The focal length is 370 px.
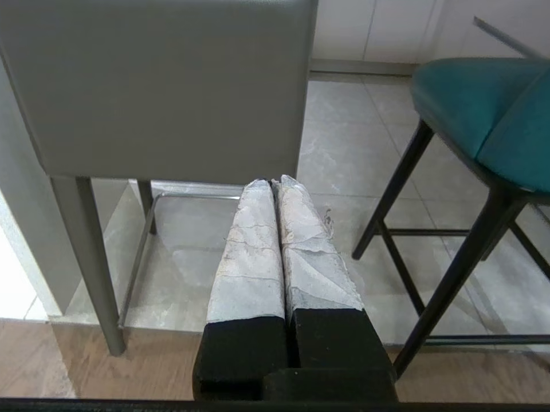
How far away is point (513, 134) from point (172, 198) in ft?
3.50

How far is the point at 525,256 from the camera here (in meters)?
1.25

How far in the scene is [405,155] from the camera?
3.016 ft

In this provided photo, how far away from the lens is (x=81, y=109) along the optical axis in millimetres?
458

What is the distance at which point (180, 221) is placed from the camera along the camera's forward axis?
1.25 meters

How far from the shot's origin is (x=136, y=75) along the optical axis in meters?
0.43

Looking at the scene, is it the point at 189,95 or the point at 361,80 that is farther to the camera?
the point at 361,80

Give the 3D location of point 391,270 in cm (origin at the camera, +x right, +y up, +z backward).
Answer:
(35.4, -19.9, -116.5)

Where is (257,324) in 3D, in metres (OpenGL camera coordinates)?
(-0.004, -0.026, -0.080)

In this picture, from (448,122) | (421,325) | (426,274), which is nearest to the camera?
(448,122)

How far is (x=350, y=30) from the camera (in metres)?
2.22

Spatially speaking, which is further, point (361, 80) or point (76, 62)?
point (361, 80)

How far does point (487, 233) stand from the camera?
2.224 ft

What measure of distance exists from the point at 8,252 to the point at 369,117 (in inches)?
67.05

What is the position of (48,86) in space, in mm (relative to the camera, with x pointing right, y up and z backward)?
(-280, 149, -437)

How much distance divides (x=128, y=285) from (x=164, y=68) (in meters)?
0.74

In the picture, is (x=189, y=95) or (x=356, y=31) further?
(x=356, y=31)

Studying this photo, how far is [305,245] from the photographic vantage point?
10.2cm

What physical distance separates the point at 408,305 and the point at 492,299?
0.829 ft

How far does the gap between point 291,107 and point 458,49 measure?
1.88 m

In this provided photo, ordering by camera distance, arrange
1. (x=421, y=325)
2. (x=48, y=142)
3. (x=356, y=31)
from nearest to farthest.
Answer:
1. (x=48, y=142)
2. (x=421, y=325)
3. (x=356, y=31)

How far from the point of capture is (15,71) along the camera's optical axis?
16.70 inches

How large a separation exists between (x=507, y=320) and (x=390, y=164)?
0.77 m
